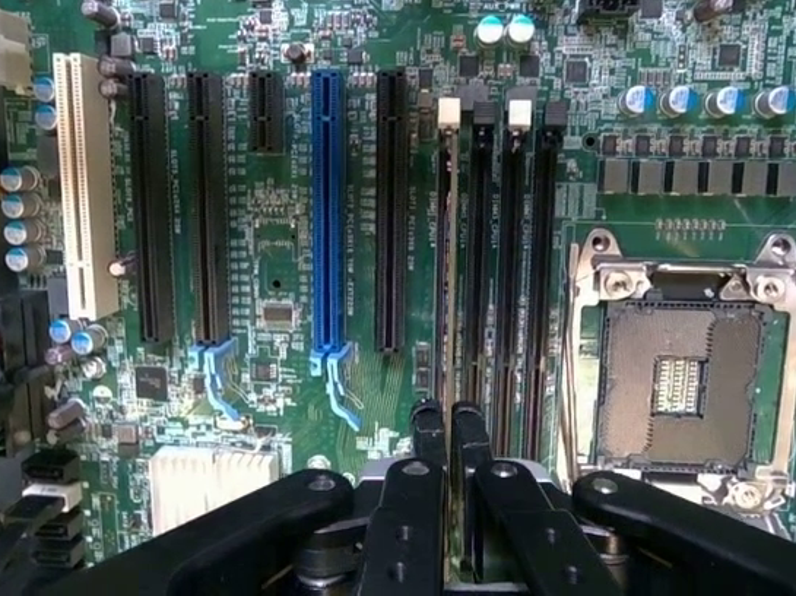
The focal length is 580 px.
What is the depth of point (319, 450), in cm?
20.5
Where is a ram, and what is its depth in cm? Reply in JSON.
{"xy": [450, 260], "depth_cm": 18.8}
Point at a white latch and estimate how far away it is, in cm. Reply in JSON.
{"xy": [450, 114], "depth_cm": 16.7}
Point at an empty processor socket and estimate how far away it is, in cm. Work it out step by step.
Location: (687, 384)
Edge pixels: (675, 467), (686, 302)
Apparent size = √((686 − 675)² + (467 − 302)²) = 165 px
True size ≈ 5.6 cm
Distance from the camera = focal length × true size ÷ apparent size = 580 × 5.6 ÷ 165 = 19.7 cm
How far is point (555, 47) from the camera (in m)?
0.180
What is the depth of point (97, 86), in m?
0.185
